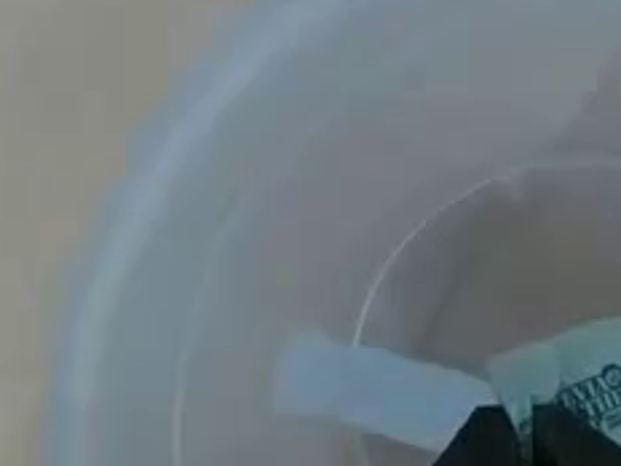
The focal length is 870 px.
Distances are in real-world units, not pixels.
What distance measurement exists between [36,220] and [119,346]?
2.3 cm

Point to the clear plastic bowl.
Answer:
[186, 218]

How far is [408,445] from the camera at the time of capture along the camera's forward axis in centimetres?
12.1

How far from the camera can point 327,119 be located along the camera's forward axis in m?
0.125

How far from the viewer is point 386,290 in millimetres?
122

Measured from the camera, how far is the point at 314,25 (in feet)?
0.411

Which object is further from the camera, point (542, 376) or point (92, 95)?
point (92, 95)

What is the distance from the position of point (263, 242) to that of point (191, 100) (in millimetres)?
23

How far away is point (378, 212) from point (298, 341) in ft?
0.071

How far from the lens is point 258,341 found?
0.126 m

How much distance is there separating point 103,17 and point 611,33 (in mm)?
74

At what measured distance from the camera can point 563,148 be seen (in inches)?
4.69

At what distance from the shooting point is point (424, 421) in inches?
4.72

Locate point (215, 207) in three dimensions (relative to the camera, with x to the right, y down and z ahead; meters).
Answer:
(-0.013, -0.003, 0.128)

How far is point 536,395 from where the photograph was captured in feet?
0.360

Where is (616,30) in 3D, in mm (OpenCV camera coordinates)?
(43, -28, 118)
